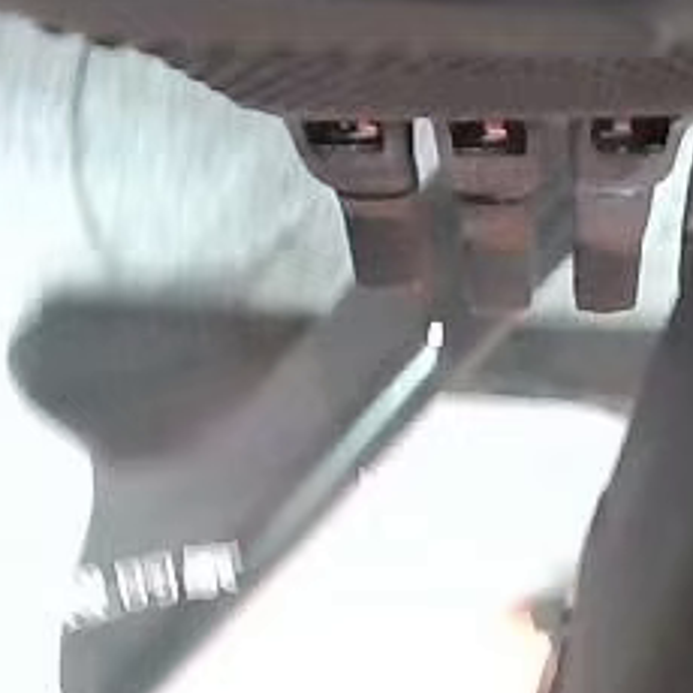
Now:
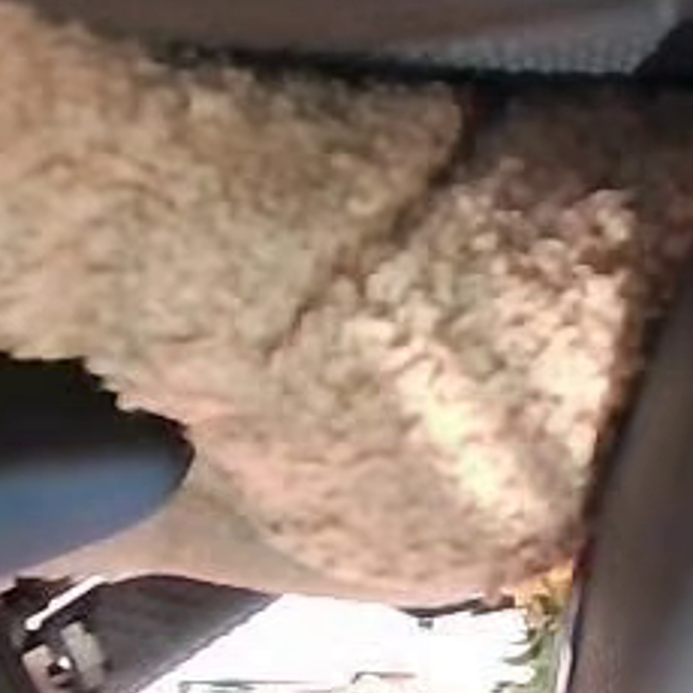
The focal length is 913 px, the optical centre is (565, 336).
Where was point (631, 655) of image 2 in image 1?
on the gripper
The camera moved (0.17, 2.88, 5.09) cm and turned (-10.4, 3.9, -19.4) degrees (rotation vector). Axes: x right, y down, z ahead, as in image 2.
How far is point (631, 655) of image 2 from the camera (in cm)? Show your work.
Same point in image 1: it moves with the camera, so can't triangulate
Depth by eye ≈ 8.6 cm
